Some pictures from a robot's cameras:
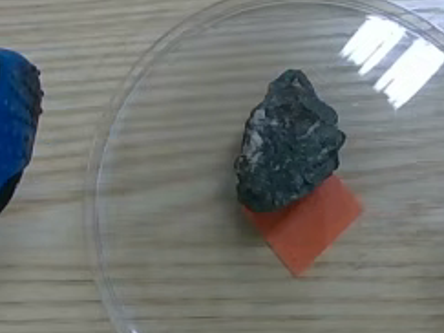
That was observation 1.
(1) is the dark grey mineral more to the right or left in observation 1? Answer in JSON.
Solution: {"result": "right"}
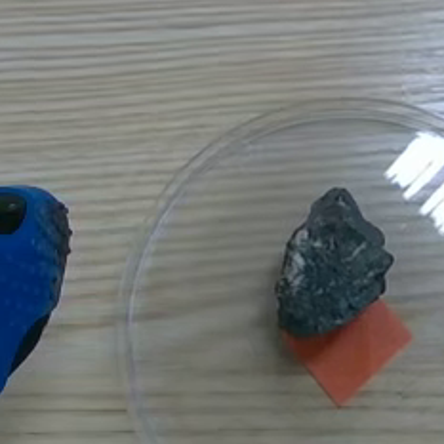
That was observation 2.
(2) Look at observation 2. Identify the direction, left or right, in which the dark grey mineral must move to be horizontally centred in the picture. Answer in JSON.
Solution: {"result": "left"}
